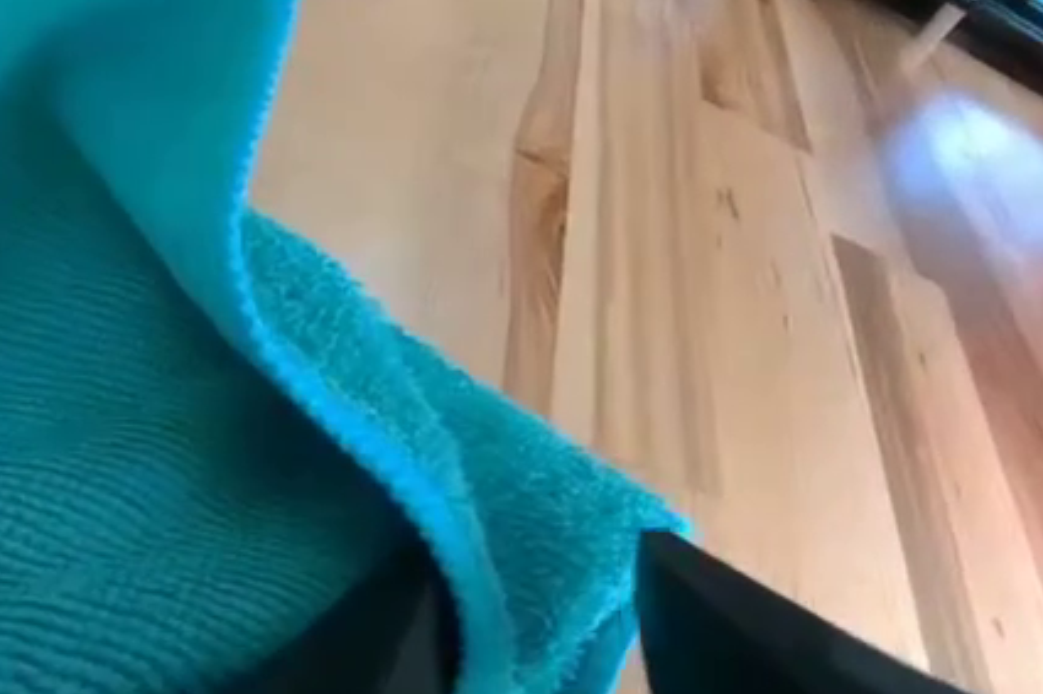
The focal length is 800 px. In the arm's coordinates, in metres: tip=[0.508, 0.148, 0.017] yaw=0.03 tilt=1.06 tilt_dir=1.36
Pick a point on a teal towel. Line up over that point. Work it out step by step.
Teal towel: at (74, 432)
Going straight down, the gripper lands at: (547, 563)
Error right in the picture ≈ -0.064 m
Error up in the picture ≈ 0.012 m
Picture right, in the arm's axes = (cos(yaw), sin(yaw)) = (cos(0.03), sin(0.03)) = (1.000, 0.030)
Picture up, in the arm's axes = (-sin(yaw), cos(yaw)) = (-0.030, 1.000)
Move = error right × picture right + error up × picture up = -0.064 × (1.000, 0.030) + 0.012 × (-0.030, 1.000) = (-0.064, 0.010) m
Target = tip + move = (0.508, 0.148) + (-0.064, 0.010) = (0.444, 0.158) m
Distance to move = √((-0.064)² + 0.010²) = 0.065 m
Lined up before moving (within 0.02 m)? 0.065 ≥ 0.02, so no
